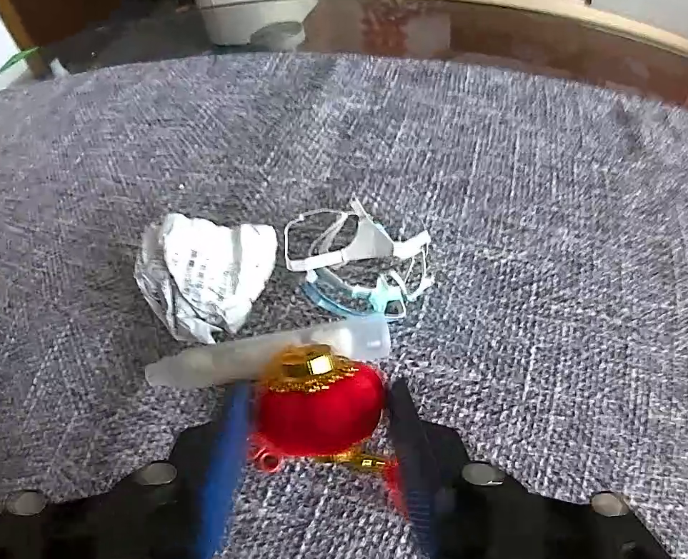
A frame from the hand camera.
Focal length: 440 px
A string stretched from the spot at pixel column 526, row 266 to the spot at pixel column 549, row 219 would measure 3 cm.
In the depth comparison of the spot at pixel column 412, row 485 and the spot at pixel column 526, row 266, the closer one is the spot at pixel column 412, row 485.
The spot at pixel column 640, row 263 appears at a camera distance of 15 cm.
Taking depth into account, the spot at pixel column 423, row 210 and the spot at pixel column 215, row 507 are 14 cm apart.
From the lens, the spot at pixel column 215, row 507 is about 7 cm away.
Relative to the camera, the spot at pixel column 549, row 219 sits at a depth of 17 cm.
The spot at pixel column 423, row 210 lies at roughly 18 cm from the camera.
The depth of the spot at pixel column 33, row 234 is 21 cm.
